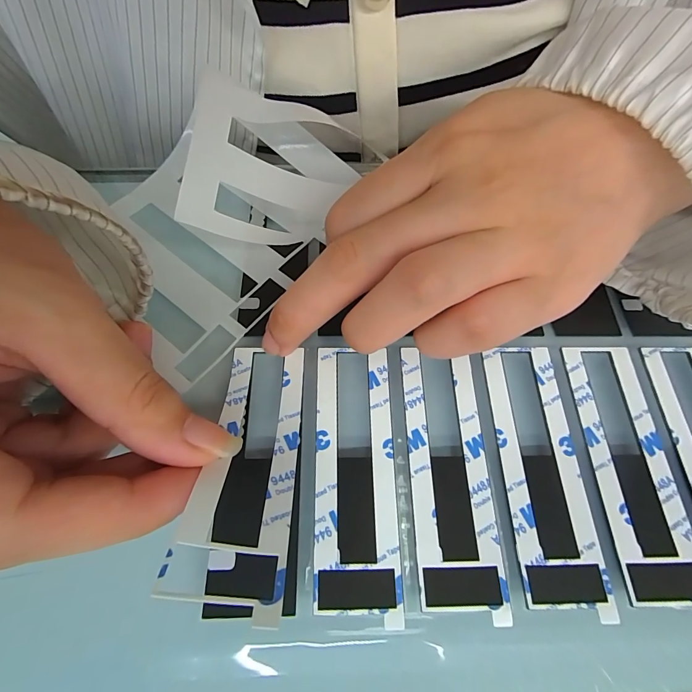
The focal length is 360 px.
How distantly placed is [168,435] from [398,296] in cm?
7.3

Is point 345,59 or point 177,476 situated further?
point 345,59

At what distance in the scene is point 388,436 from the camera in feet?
0.426

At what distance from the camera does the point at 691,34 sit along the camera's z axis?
10.2cm

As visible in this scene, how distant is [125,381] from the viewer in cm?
9.4

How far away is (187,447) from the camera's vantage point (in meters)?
0.101

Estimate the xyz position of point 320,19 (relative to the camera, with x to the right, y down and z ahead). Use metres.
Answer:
(-0.012, -0.156, 0.171)

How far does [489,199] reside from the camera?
10.1 centimetres

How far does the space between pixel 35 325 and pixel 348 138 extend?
186 millimetres

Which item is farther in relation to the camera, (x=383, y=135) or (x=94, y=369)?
(x=383, y=135)

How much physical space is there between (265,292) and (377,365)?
0.186ft

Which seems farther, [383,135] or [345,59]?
[383,135]

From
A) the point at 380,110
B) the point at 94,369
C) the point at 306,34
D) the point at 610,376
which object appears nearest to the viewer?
the point at 94,369

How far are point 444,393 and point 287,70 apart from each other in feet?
0.567

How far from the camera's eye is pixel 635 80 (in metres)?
0.107

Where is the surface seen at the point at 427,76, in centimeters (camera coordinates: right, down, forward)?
(4.2, -13.7, 18.2)

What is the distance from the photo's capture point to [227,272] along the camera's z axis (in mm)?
170

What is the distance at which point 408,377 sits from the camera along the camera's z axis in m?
0.139

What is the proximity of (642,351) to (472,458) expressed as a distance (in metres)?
0.087

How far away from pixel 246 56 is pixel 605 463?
23.1 cm

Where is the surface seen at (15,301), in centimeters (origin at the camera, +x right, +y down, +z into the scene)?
(-7.7, -1.0, 8.3)

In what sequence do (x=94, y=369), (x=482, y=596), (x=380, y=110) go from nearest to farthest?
(x=94, y=369) → (x=482, y=596) → (x=380, y=110)

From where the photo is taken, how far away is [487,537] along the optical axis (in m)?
0.117
